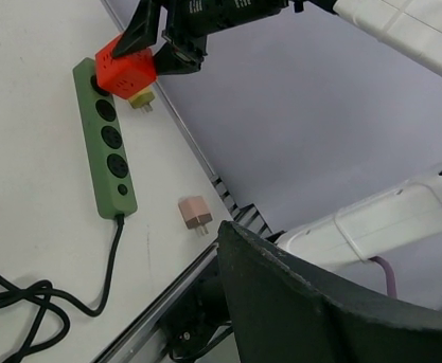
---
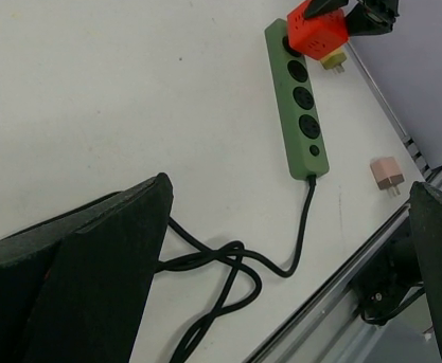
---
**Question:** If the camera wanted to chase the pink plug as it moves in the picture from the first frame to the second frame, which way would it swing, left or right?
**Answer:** right

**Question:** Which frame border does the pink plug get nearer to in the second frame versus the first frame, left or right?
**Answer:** right

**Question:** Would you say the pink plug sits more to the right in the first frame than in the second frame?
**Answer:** no

